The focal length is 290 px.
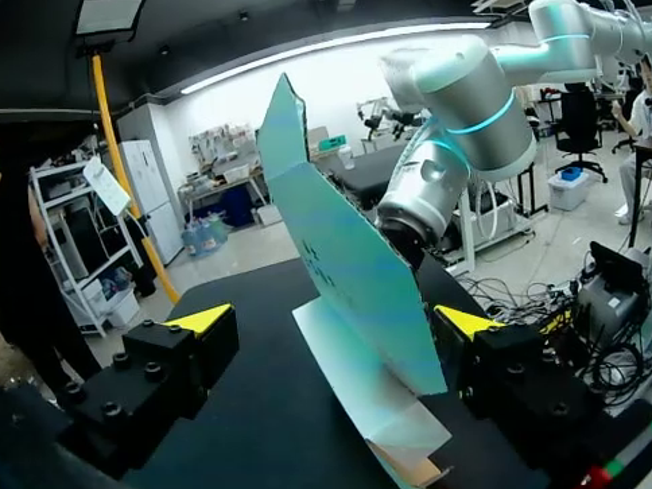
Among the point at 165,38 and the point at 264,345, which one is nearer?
the point at 264,345

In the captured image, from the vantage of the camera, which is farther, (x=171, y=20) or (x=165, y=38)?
(x=165, y=38)

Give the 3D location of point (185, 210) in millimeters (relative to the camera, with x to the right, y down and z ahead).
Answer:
(-2406, -516, 4416)

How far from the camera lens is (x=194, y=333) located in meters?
0.084

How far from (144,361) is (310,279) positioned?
0.592 metres

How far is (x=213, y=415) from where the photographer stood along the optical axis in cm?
34.6

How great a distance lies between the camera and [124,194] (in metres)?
0.826

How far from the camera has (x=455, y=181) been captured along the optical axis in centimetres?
34.0

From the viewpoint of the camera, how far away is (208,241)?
11.982 feet

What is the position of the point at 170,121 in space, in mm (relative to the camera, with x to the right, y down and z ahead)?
(-2946, -2189, 4378)

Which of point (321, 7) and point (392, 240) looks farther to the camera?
point (321, 7)

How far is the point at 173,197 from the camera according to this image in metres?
4.227

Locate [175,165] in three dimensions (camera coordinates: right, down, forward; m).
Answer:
(-2.672, -1.326, 4.384)

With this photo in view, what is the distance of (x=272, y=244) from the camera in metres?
3.306

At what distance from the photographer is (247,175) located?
169.15 inches

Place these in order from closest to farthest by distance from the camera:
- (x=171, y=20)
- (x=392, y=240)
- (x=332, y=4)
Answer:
(x=392, y=240), (x=171, y=20), (x=332, y=4)

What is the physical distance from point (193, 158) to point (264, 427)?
5.223m

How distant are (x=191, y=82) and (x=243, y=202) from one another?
235.6 cm

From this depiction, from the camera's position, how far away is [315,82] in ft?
14.050

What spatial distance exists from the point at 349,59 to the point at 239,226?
344.3 centimetres

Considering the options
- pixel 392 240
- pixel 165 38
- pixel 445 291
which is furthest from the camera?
pixel 165 38

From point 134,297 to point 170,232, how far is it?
168.8 cm

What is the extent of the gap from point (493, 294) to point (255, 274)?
1.318 m
